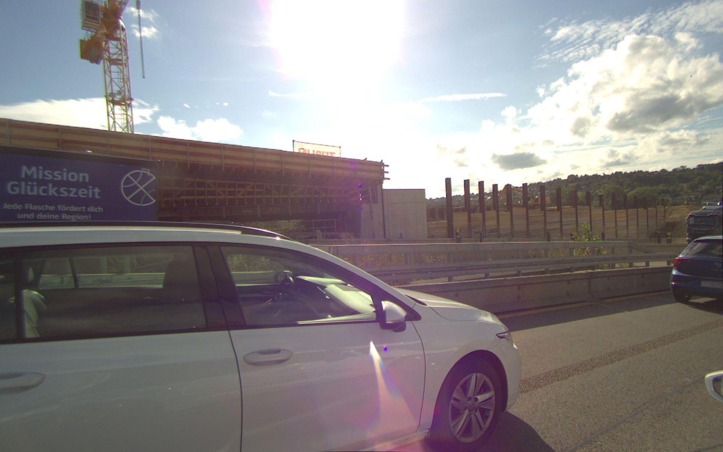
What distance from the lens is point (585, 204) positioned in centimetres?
4375

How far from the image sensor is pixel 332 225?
31392 mm

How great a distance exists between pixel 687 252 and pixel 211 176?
881 inches

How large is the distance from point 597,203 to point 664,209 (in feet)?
75.4

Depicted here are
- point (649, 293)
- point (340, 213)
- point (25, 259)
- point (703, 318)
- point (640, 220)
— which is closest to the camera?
point (25, 259)

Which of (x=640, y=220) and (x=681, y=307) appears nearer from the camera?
(x=681, y=307)

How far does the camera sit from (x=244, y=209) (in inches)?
958

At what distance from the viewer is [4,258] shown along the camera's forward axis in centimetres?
147

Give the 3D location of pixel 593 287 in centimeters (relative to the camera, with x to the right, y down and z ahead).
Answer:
(506, 125, 818)

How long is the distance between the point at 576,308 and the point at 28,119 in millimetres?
22469

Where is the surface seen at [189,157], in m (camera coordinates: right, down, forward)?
(-9.56, -3.77, 20.35)

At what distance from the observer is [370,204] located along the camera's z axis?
1094 inches

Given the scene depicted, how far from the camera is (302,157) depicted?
78.9ft

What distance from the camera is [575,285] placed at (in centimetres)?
781

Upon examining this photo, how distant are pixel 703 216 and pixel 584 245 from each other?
33760 mm

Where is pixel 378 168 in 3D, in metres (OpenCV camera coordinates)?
(1.02, -4.21, 27.14)

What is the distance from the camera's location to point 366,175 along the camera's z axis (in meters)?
26.9

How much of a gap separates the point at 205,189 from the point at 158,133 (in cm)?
618

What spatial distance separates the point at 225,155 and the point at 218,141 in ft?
2.86

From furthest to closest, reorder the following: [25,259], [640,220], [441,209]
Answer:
[640,220] > [441,209] > [25,259]

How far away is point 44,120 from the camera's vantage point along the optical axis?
1710 centimetres

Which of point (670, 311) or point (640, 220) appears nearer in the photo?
point (670, 311)

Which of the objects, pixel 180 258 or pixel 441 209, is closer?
pixel 180 258
